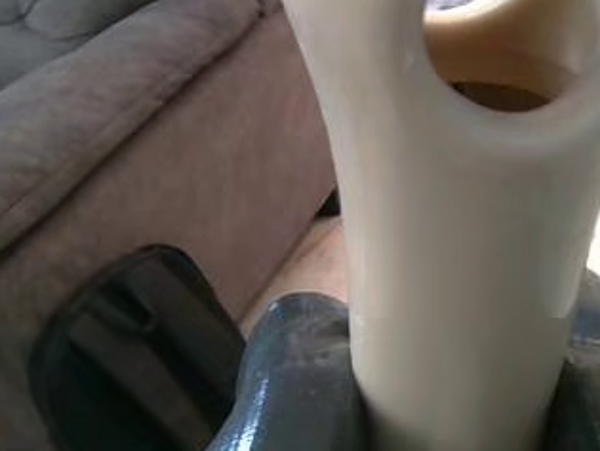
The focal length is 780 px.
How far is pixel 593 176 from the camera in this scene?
6.7 cm

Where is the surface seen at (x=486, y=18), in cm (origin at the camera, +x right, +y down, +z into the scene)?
(1.6, -1.8, 6.9)

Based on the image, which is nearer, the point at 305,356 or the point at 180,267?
the point at 305,356

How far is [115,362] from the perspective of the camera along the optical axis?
88.6 cm

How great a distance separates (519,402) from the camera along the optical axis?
0.229ft

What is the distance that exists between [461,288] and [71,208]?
88.9 cm

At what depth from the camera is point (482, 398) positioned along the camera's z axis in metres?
0.069

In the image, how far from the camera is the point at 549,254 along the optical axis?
0.063 metres

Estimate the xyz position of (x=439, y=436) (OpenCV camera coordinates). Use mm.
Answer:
(13, 20, 72)

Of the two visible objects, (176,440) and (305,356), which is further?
(176,440)

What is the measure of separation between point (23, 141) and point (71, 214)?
0.091 meters

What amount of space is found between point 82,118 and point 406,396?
911 mm

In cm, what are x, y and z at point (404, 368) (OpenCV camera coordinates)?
(0.9, 1.3, 6.9)

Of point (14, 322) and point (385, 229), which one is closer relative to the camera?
point (385, 229)

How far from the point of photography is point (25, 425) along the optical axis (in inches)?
36.25

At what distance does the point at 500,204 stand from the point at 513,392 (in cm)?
2.0

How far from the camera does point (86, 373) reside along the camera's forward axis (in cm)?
87.5

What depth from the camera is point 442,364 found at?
67 mm

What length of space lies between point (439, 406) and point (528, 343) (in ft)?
0.034

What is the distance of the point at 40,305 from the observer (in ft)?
2.878

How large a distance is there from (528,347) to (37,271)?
0.864 metres
